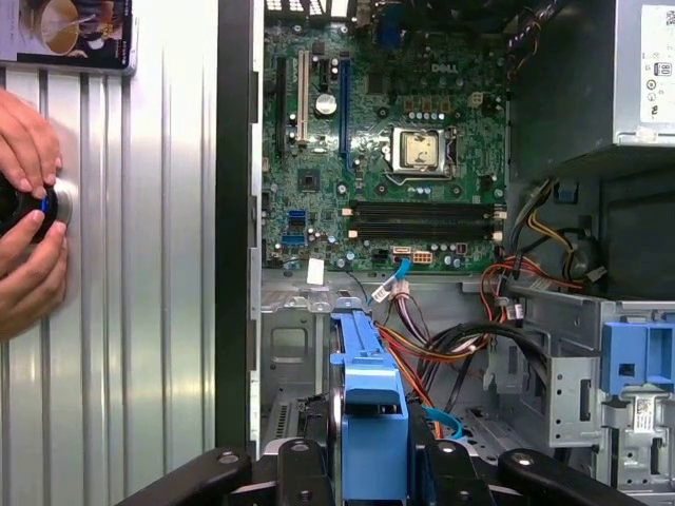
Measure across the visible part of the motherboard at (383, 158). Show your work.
Real size: about 22.6 cm
Opposite edges: (382, 269), (386, 41)
Apparent size = sqrt((386 - 382)^2 + (269 - 41)^2) = 228 px
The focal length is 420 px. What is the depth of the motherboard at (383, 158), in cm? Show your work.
Depth = focal length * real size / apparent size = 420 * 22.6 / 228 = 41.6 cm
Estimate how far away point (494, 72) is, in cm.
41.6
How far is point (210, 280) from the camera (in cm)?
42.4
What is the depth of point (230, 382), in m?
0.253
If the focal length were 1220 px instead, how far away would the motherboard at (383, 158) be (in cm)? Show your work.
Depth = focal length * real size / apparent size = 1220 * 22.6 / 228 = 120.9 cm
